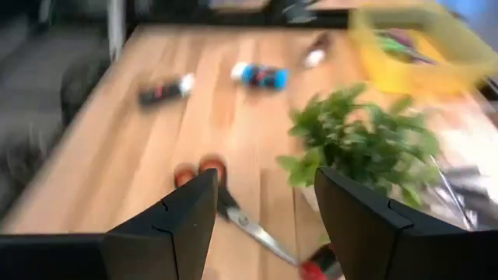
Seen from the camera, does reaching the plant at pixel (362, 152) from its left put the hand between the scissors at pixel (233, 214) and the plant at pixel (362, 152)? yes
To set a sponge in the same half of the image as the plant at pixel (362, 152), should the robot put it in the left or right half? right
